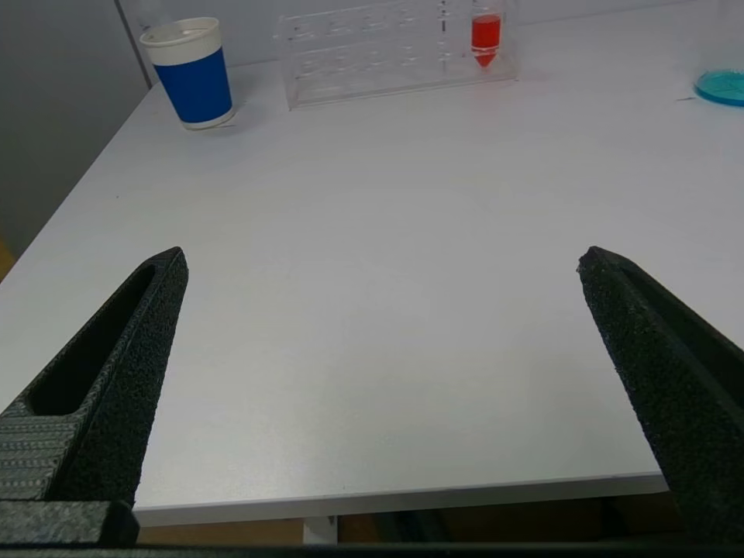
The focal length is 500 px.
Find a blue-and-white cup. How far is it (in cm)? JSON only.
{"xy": [183, 43], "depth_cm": 46.7}
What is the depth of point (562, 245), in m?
0.31
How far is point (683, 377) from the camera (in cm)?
8.1
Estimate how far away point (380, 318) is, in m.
0.29
